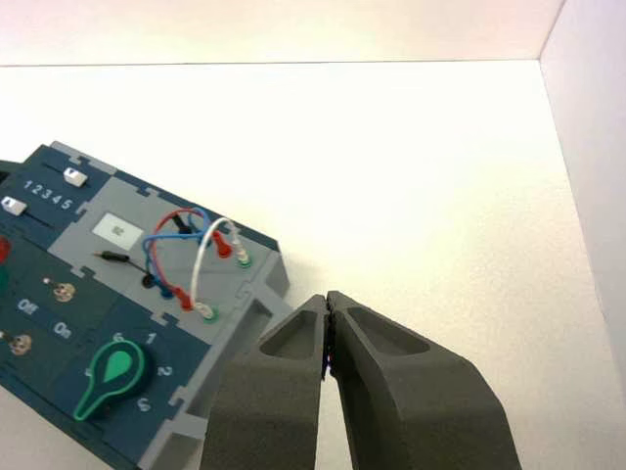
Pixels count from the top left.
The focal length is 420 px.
Is distance camera to the point at (603, 233) smaller than 0.2 metres? True or false?
False.

Camera-to-box at (86, 313) range? In m, please.
0.363

What's the z-distance of the point at (291, 261) from the camera? In m, please.
0.464

Distance of the point at (479, 99) from the lens? In m, please.
0.560

please estimate depth for the point at (220, 51)
In m, please.
0.607

How far is the box at (86, 313) from the point at (479, 99)? In m, please.
0.531

the depth at the point at (529, 169)? In m, please.
0.501

